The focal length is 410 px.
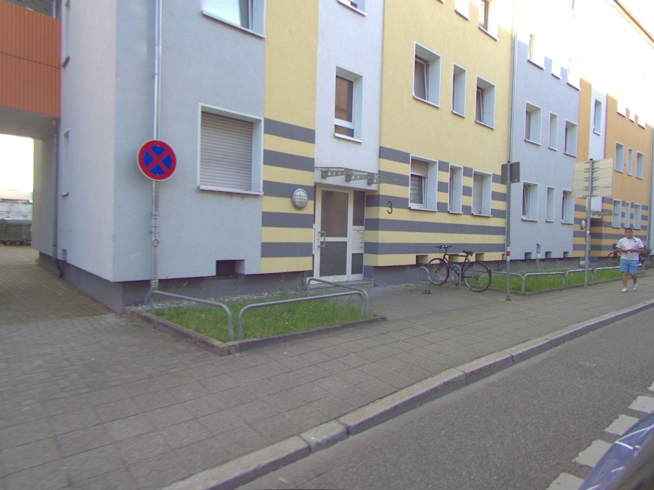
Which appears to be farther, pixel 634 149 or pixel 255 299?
pixel 634 149

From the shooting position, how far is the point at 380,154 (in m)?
9.71

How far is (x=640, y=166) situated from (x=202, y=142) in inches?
1037

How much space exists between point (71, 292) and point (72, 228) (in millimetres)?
1286

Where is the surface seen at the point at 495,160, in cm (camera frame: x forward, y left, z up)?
(1343, -542, 263)

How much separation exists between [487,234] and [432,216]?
3.13 m

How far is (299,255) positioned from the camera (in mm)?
8080

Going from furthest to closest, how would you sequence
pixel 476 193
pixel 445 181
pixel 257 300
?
pixel 476 193, pixel 445 181, pixel 257 300

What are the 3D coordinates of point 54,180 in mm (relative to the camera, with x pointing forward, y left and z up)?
(9062, 6346, 1448)

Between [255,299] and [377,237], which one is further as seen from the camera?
[377,237]

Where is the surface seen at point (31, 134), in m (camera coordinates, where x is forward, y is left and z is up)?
(10.81, 8.24, 2.98)

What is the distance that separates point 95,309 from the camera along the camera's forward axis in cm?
614

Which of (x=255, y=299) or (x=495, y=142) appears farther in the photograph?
(x=495, y=142)

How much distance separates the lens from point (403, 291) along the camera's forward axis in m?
9.03

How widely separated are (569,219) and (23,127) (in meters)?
20.1

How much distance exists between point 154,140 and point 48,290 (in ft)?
13.7

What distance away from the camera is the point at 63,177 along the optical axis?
8.77 meters

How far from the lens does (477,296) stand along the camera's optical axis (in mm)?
8920

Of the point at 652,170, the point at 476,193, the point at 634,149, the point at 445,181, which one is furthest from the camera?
the point at 652,170

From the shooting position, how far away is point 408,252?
10575 mm

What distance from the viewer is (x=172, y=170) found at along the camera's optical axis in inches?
238

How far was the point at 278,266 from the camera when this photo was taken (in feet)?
25.5

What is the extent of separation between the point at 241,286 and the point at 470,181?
8.25m
